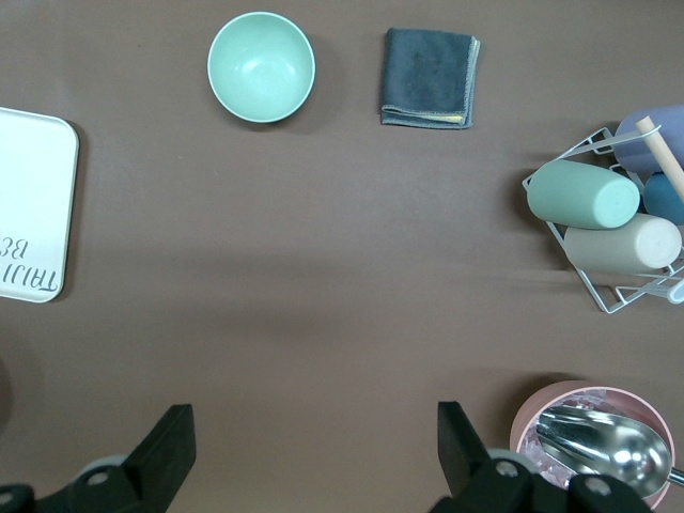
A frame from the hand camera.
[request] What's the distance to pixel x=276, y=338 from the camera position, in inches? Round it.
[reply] 24 in
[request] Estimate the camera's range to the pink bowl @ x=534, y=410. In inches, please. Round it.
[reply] 21 in
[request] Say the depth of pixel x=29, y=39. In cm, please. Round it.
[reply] 57 cm
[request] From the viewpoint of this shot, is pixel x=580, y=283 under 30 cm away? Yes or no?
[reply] No
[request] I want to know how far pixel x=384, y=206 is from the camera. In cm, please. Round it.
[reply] 58 cm
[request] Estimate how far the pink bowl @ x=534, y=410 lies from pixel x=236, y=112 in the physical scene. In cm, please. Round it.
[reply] 54 cm
